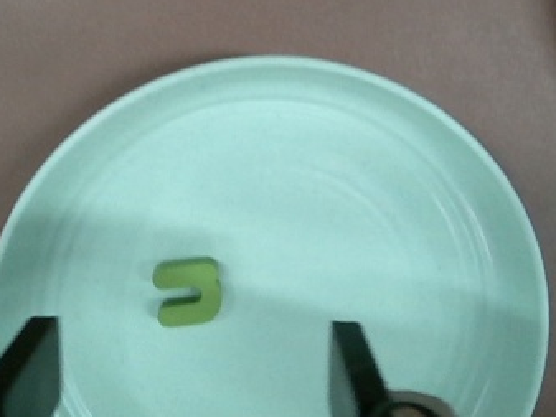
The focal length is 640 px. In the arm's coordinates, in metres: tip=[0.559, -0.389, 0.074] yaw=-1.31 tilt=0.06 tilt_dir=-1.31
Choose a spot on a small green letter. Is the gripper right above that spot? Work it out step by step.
Small green letter: pixel (210, 292)
Going straight down, the gripper lands at: (195, 279)
Offset right in the image ~ 0.006 m
Offset up in the image ~ -0.006 m
Image right, in the arm's axes = (cos(yaw), sin(yaw)) = (cos(-1.31), sin(-1.31)) = (0.258, -0.966)
Image up, in the arm's axes = (-sin(yaw), cos(yaw)) = (0.966, 0.258)
Move = offset right * image right + offset up * image up = 0.006 * (0.258, -0.966) + (-0.006) * (0.966, 0.258) = (-0.004, -0.007) m
New position = tip + move = (0.559, -0.389) + (-0.004, -0.007) = (0.555, -0.396) m
Length of the move = sqrt((-0.004)**2 + (-0.007)**2) = 0.008 m
Lined up (within 0.02 m)? 0.008 < 0.02, so yes
